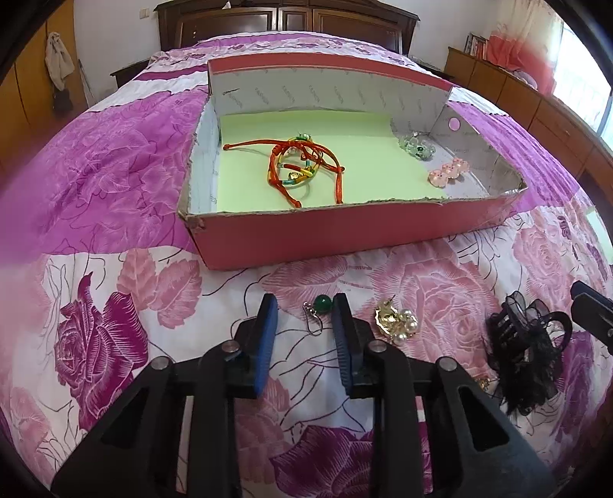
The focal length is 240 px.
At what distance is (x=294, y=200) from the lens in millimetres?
160

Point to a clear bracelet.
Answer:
[417, 147]

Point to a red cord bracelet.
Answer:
(302, 166)

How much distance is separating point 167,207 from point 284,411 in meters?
0.150

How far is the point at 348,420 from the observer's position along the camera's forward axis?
84 millimetres

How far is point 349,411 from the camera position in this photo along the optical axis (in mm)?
87

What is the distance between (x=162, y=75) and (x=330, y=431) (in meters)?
0.940

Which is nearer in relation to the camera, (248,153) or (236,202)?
(236,202)

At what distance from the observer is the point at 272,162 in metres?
0.177

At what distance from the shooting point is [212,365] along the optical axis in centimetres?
6.6

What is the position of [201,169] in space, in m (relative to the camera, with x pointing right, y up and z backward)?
(-0.064, 0.047, -0.133)

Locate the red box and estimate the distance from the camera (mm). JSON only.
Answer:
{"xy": [326, 233], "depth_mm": 115}

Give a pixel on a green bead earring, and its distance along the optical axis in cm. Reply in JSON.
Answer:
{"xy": [320, 306], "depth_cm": 11.9}

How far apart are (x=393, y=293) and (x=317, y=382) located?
2.60 inches

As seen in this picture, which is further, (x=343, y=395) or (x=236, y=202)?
(x=236, y=202)

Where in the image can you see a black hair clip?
[525,340]

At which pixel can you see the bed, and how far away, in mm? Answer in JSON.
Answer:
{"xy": [114, 184], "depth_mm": 169}

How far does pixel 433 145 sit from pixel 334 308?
250mm

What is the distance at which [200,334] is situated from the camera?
0.339ft

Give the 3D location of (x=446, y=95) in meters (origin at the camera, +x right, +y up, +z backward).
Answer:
(0.173, 0.178, -0.200)

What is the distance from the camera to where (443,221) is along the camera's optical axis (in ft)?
0.425

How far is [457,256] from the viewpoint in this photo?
0.480ft

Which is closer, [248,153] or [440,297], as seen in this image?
[440,297]
